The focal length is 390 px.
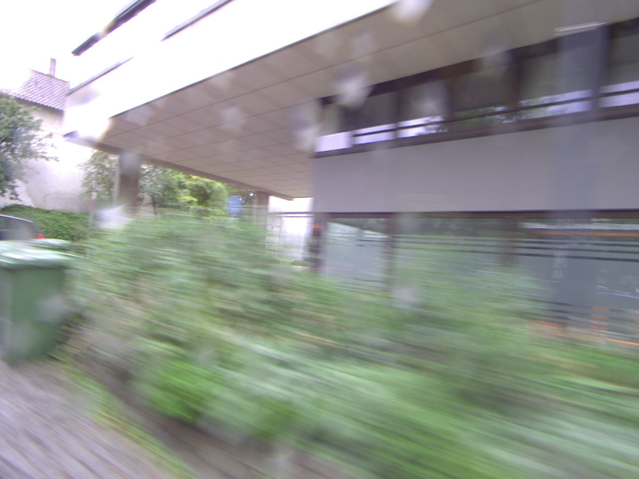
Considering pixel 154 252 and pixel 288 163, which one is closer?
pixel 154 252

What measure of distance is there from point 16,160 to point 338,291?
22589 millimetres

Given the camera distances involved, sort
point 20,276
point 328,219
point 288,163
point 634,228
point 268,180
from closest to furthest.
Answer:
point 20,276 → point 634,228 → point 328,219 → point 288,163 → point 268,180

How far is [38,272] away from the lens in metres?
3.67

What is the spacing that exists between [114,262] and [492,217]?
6.94m

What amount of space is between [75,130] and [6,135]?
5.01m

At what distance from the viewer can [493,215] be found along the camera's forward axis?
26.0 ft

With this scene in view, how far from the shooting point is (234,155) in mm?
17811

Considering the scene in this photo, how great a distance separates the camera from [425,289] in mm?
2630

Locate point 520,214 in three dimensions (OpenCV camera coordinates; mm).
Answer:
(3751, -445, 7615)

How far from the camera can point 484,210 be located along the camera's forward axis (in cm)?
807

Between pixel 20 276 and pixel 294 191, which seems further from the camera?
pixel 294 191

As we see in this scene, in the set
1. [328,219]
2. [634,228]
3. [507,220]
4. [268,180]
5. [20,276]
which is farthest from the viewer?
[268,180]

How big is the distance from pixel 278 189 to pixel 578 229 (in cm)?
2253

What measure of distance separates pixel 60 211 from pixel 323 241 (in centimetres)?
1927

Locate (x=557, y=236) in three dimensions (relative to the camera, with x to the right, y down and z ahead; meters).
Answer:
(4.21, -0.05, 7.24)

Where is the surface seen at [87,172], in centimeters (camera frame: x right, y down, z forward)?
(-1570, -437, 2596)

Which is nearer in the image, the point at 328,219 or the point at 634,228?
the point at 634,228

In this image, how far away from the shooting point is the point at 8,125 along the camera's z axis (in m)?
18.6

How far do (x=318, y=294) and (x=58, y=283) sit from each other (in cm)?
273

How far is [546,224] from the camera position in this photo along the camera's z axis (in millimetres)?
8803

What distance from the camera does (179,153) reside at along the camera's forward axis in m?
18.5

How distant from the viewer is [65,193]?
24957 millimetres
